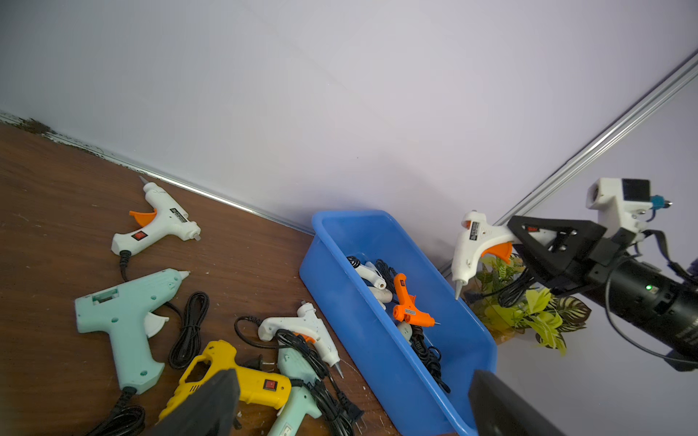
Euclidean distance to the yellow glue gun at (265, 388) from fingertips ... 24.0 cm
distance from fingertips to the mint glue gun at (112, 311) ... 29.2 cm
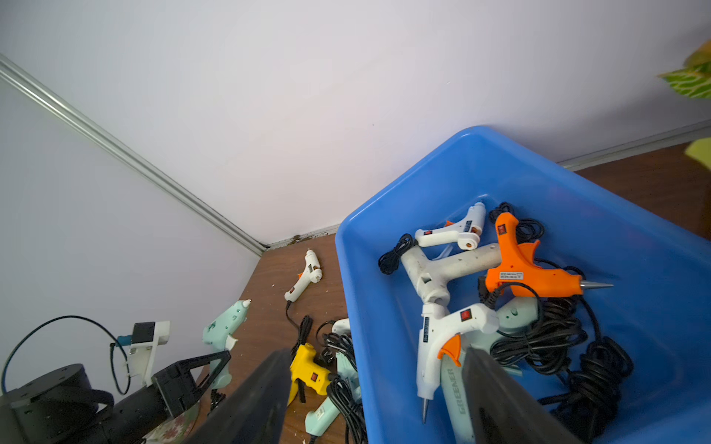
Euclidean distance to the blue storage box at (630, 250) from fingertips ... 27.1 cm
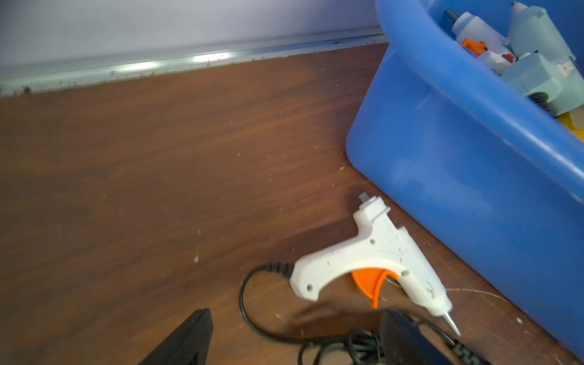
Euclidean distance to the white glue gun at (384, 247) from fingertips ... 10.6 cm
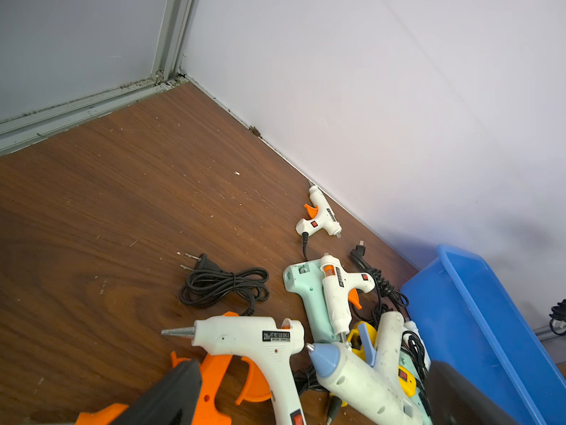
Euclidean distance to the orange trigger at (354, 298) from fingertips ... 26.9 cm
